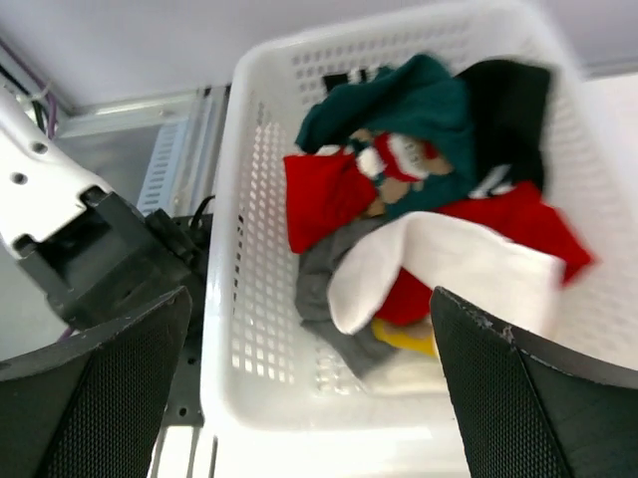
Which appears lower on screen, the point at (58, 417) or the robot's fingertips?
the point at (58, 417)
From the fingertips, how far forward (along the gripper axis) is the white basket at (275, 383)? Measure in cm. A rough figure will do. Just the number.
2
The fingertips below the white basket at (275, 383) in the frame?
no
